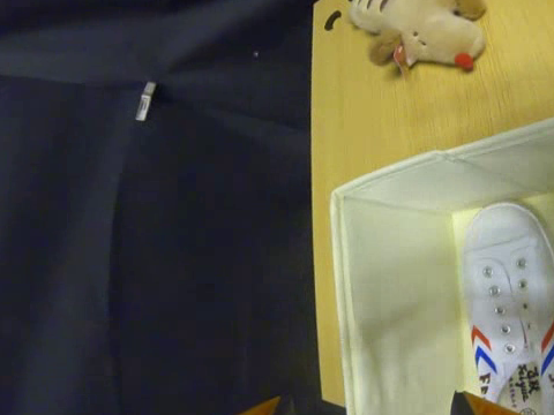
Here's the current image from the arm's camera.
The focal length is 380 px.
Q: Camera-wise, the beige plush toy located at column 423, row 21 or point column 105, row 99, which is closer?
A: The beige plush toy located at column 423, row 21 is closest.
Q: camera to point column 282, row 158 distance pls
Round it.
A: Estimated at 107 cm.
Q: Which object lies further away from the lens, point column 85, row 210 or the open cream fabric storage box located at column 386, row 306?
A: Point column 85, row 210 is the farther one.
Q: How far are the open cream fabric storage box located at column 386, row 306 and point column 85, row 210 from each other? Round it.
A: Approximately 81 cm.
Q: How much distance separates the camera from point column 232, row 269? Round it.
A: Depth: 95 cm.
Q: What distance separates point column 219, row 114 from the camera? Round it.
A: The depth is 103 cm.
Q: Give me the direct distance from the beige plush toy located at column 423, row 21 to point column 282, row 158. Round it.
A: Somewhere around 73 cm.
